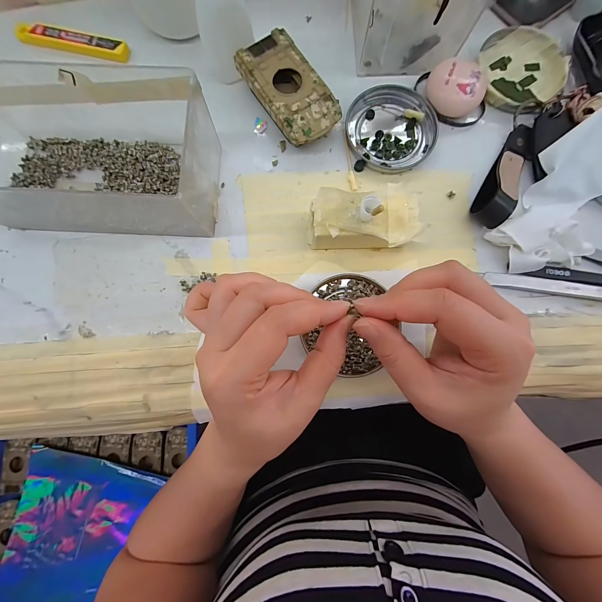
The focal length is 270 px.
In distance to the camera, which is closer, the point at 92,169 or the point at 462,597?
the point at 462,597

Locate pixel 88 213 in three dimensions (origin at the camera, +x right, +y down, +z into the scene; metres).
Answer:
(-0.166, -0.069, 0.214)

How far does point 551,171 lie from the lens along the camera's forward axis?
0.222 metres

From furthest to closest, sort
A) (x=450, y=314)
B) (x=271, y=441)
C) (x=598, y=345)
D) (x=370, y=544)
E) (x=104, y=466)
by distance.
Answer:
(x=104, y=466), (x=598, y=345), (x=370, y=544), (x=271, y=441), (x=450, y=314)

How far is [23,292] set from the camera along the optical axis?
0.227m

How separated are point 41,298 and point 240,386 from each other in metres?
0.214

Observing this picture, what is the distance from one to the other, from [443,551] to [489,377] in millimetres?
134

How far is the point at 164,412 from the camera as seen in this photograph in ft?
0.706

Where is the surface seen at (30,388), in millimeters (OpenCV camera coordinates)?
(-207, 67, 209)

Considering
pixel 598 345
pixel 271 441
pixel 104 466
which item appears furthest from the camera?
pixel 104 466

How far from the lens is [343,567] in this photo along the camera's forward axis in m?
0.172

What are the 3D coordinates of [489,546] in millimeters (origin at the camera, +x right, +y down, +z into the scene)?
(128, 167, 186)

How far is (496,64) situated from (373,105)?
0.125m

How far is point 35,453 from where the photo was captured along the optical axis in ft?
1.515

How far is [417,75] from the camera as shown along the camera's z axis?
256 mm

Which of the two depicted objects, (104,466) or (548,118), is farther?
(104,466)

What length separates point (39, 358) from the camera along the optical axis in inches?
8.53

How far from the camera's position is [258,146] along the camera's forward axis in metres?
0.246

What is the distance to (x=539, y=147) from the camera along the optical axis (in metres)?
0.232

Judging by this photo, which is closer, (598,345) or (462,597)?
(462,597)

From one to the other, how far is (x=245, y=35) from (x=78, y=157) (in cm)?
17.8

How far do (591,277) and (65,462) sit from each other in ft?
2.430

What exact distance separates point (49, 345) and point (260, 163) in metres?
0.231
